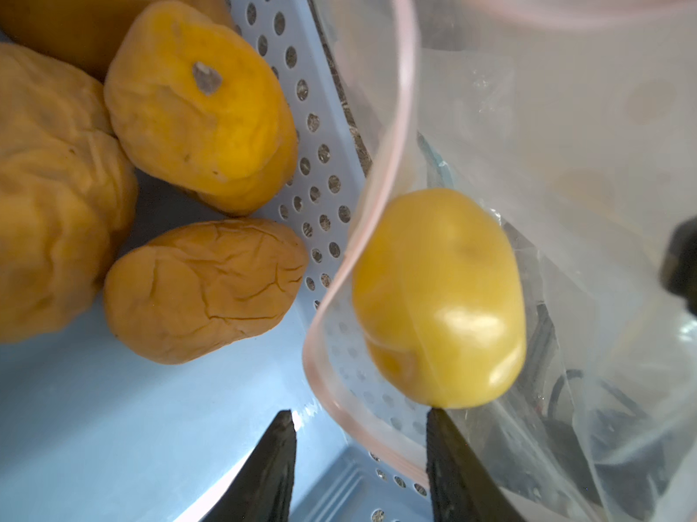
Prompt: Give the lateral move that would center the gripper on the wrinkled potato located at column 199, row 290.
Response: 61 mm left

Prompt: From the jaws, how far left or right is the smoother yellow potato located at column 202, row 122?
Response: 49 mm left

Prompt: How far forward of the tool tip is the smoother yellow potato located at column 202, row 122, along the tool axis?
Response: About 38 mm

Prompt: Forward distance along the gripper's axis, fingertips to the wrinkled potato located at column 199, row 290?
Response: About 32 mm

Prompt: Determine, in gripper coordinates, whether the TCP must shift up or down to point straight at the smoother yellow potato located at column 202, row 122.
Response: Up

